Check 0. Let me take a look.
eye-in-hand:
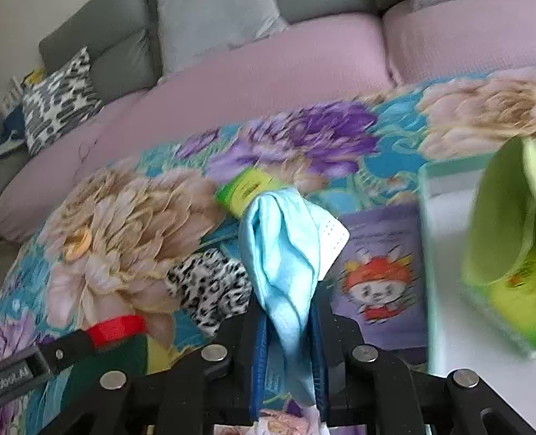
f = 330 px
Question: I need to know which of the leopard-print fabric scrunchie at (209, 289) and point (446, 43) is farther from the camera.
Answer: point (446, 43)

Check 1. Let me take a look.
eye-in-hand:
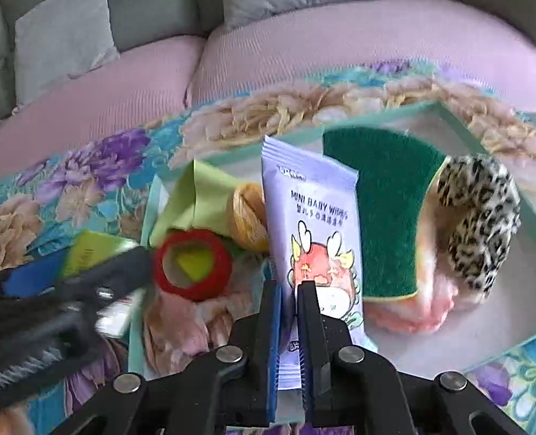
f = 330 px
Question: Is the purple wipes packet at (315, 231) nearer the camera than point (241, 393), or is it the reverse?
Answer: point (241, 393)

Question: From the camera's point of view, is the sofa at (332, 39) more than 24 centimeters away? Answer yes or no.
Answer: yes

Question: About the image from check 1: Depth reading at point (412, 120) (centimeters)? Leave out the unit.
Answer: 28.8

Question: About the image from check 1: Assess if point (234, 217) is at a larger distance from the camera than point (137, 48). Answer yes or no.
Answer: no

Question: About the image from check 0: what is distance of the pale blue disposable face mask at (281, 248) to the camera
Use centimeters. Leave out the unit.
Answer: 10.9

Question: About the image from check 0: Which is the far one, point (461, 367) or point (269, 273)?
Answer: point (461, 367)

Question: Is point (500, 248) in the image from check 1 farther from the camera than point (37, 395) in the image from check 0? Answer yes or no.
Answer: no

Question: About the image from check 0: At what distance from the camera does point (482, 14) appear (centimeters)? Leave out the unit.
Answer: 41.2

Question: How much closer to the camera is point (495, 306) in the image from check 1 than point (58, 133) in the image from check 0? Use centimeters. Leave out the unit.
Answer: 87.1

